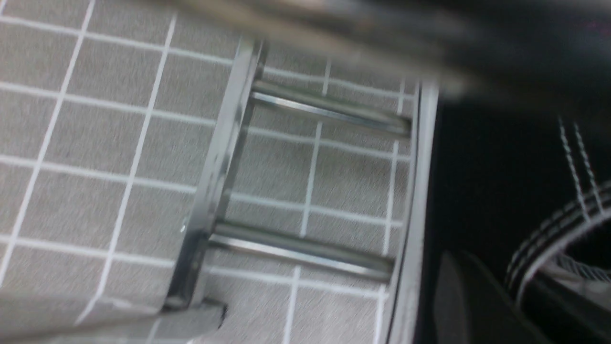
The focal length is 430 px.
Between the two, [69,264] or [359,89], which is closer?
[69,264]

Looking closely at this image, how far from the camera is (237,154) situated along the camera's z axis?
0.792ft

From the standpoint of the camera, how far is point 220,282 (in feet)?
0.723

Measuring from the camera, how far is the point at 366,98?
0.264 m

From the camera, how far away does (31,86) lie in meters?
0.231

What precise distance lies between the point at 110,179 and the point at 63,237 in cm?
3.5

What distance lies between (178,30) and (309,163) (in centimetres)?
11.0

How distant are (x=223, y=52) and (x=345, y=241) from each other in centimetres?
13.1

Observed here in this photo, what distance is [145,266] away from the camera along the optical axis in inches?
8.46

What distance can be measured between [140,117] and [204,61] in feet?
0.160

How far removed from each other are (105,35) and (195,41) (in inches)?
1.95

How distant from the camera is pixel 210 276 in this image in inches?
8.70

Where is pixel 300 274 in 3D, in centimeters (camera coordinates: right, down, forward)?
(-0.4, 5.1, 22.6)

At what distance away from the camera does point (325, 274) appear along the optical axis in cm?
22.8

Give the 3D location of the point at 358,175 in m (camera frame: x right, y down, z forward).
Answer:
(0.028, -0.001, 0.246)

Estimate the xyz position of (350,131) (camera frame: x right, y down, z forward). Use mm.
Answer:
(25, -27, 252)

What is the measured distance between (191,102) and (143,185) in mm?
53

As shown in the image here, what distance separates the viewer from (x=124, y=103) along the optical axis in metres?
0.236

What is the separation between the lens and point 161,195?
225mm
